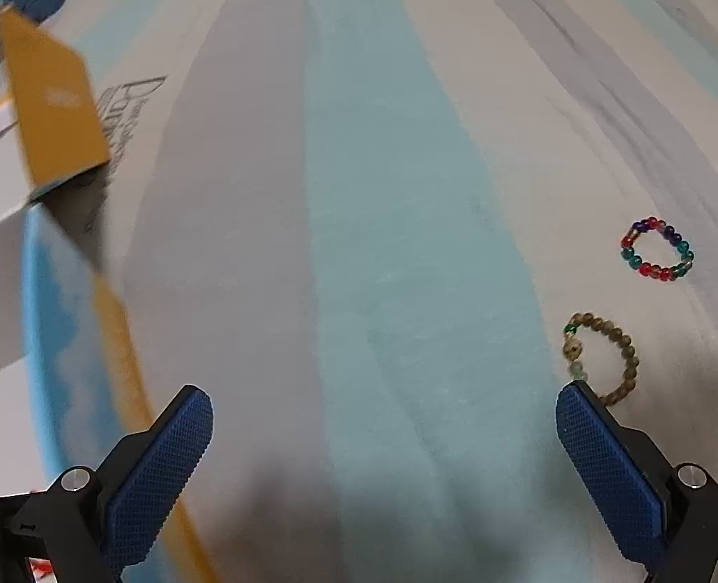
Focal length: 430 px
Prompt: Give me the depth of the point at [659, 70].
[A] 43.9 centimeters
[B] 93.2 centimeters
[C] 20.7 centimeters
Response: [A]

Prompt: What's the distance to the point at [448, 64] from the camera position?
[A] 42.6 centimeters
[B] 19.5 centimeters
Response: [A]

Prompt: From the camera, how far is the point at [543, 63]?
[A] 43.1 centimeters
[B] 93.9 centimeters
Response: [A]

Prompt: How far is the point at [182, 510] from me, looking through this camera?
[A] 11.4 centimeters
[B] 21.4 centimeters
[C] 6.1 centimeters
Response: [B]

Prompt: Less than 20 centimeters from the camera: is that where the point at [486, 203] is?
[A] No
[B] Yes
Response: [A]

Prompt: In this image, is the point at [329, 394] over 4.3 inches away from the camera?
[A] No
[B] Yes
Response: [B]

